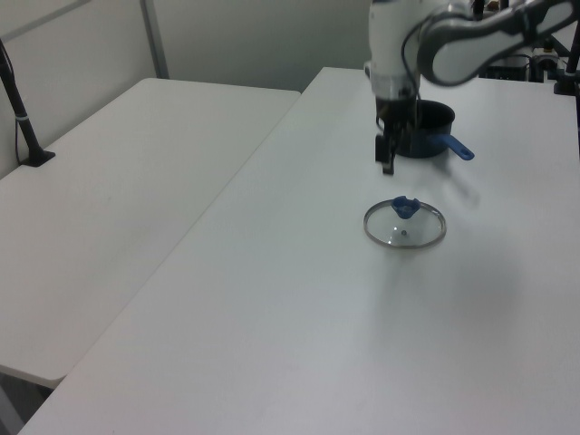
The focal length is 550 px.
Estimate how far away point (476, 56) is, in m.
0.83
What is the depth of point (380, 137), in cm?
102.5
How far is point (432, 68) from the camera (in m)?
0.85
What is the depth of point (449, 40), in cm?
82.6
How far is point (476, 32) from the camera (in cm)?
81.9
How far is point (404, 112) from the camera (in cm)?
101.3
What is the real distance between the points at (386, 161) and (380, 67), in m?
0.18
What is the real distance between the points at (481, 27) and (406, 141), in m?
0.35
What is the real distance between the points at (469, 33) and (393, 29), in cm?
13.2
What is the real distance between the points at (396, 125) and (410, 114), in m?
0.03
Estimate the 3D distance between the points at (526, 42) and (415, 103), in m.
0.24
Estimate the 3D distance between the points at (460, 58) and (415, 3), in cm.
13.3
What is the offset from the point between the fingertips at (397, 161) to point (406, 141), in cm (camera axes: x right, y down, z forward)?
2.1, -4.2, 1.1
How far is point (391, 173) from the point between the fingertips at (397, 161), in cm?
5.1
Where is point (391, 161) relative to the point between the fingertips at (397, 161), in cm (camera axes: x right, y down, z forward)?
-2.5, 0.7, -6.6
